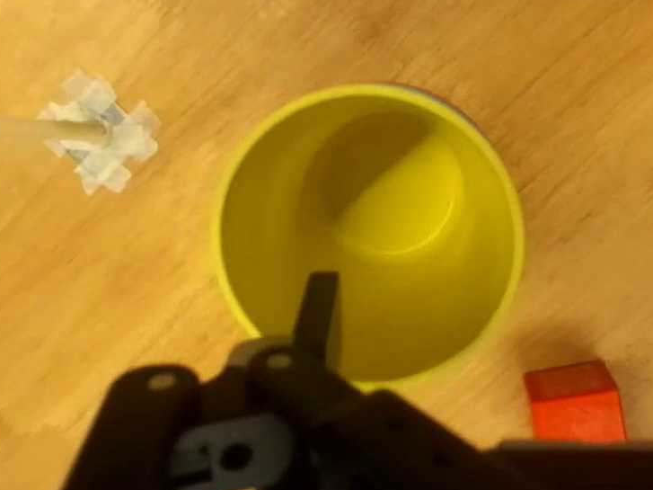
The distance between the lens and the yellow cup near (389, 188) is 28.2 centimeters.
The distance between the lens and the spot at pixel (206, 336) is 31.9 centimeters.
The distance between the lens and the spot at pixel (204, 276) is 31.1 centimeters.
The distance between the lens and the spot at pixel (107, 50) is 29.1 centimeters.
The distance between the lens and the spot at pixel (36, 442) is 35.0 centimeters.
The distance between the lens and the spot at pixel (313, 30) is 27.4 centimeters.
